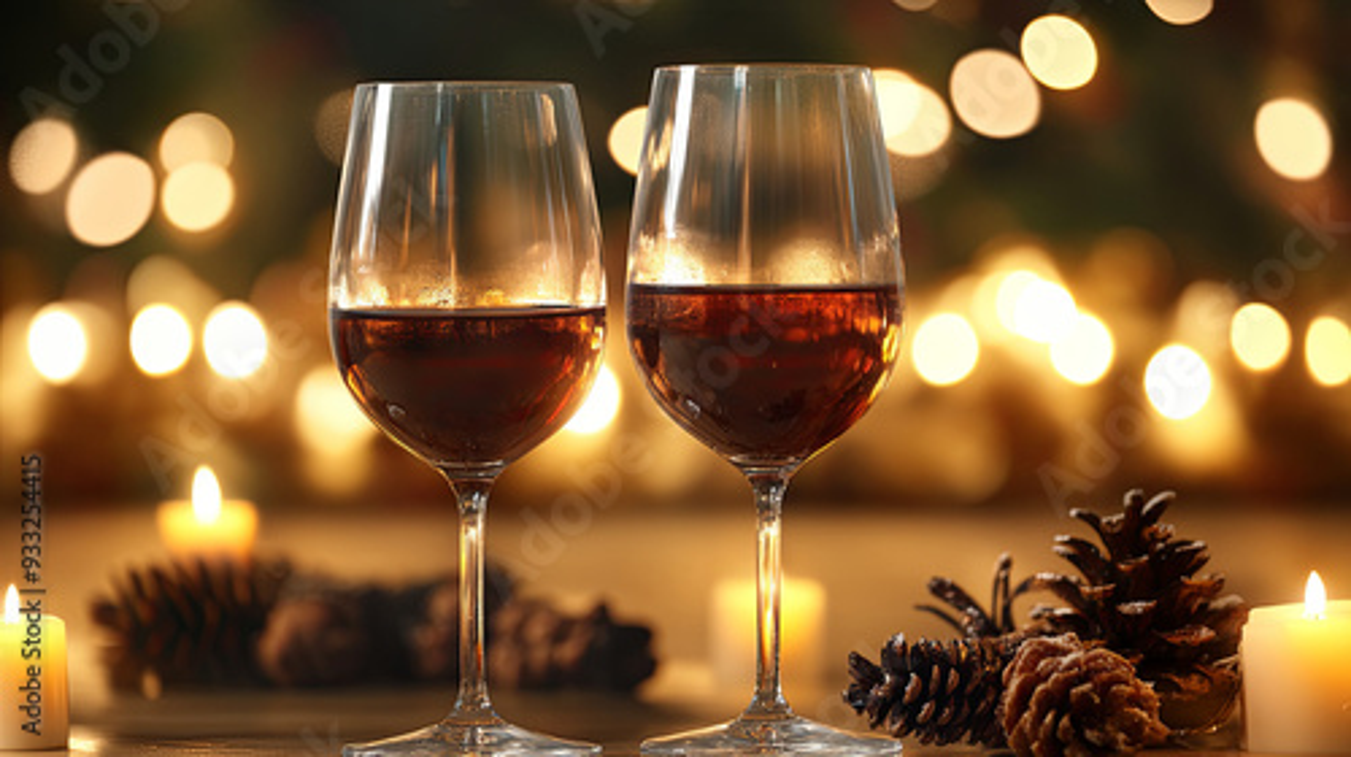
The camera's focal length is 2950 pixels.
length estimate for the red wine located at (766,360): 0.075 m
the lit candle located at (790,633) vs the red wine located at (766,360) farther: the lit candle
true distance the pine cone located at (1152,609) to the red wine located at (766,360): 0.163 m
